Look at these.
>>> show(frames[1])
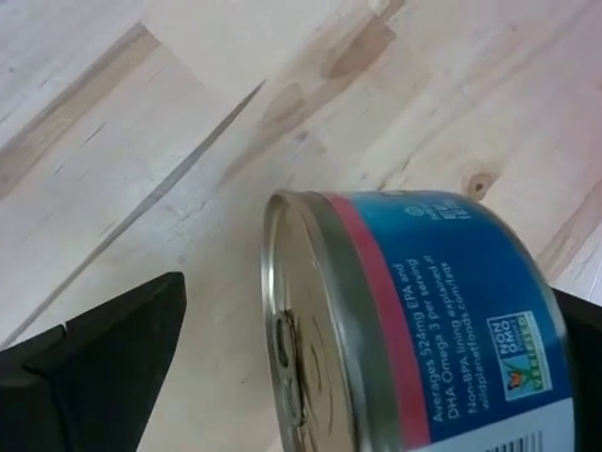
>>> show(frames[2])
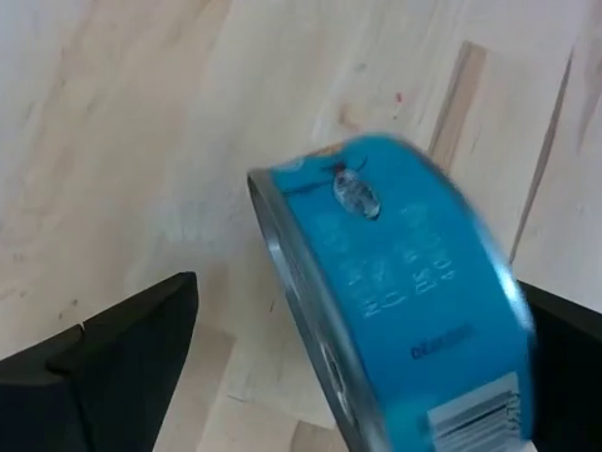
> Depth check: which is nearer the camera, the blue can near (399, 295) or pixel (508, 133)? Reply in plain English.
Looking at the blue can near (399, 295) and pixel (508, 133), what sits nearer the lens is the blue can near (399, 295).
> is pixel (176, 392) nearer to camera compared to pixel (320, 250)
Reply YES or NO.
NO
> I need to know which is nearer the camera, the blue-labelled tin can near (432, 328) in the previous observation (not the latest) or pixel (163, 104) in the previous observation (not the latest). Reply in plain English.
Depth-wise, of the blue-labelled tin can near (432, 328) in the previous observation (not the latest) and pixel (163, 104) in the previous observation (not the latest), the nearer is the blue-labelled tin can near (432, 328) in the previous observation (not the latest).
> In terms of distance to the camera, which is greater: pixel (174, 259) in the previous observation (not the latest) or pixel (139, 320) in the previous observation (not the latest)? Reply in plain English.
Measured from the camera, the farther of pixel (174, 259) in the previous observation (not the latest) and pixel (139, 320) in the previous observation (not the latest) is pixel (174, 259) in the previous observation (not the latest).
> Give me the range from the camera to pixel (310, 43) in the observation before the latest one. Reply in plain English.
The distance from the camera to pixel (310, 43) in the observation before the latest one comes out to 14.6 cm.
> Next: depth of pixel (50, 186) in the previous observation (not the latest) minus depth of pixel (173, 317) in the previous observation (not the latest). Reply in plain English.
Along the depth axis, pixel (50, 186) in the previous observation (not the latest) lies beyond pixel (173, 317) in the previous observation (not the latest) by 3.2 cm.
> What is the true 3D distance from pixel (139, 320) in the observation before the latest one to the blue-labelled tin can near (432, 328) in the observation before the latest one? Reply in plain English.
As the crow flies, pixel (139, 320) in the observation before the latest one to the blue-labelled tin can near (432, 328) in the observation before the latest one is 5.6 cm.
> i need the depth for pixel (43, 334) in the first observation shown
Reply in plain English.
The depth of pixel (43, 334) in the first observation shown is 7.1 cm.
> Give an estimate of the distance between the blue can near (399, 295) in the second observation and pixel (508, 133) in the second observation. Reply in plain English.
Taking depth into account, the blue can near (399, 295) in the second observation and pixel (508, 133) in the second observation are 12.2 cm apart.
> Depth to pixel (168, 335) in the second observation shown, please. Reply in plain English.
The camera sees pixel (168, 335) in the second observation shown at a depth of 8.9 cm.
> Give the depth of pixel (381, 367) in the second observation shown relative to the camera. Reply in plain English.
From the look of it, pixel (381, 367) in the second observation shown is 6.3 cm from the camera.
